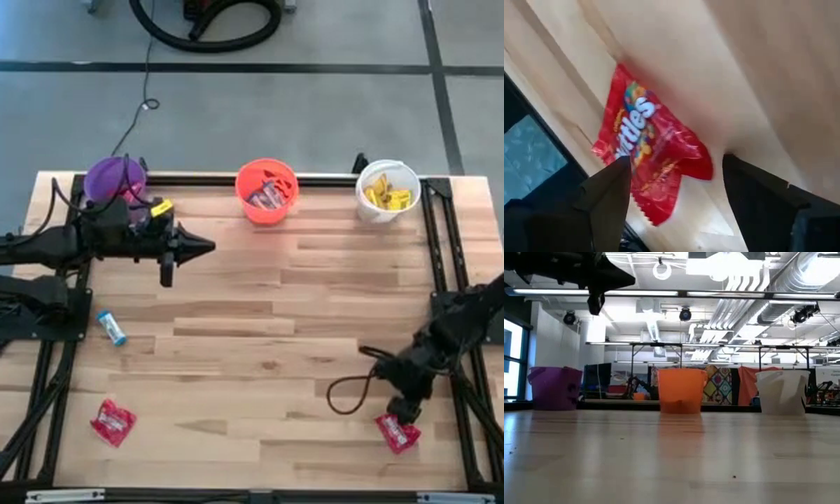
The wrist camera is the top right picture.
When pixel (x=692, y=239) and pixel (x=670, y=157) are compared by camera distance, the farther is pixel (x=692, y=239).
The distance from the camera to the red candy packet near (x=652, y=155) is 4.3 inches.
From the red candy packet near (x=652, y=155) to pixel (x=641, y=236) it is 5.8 inches.
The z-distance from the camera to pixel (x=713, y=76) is 3.4 inches.
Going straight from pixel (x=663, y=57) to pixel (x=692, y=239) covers 5.3 inches.
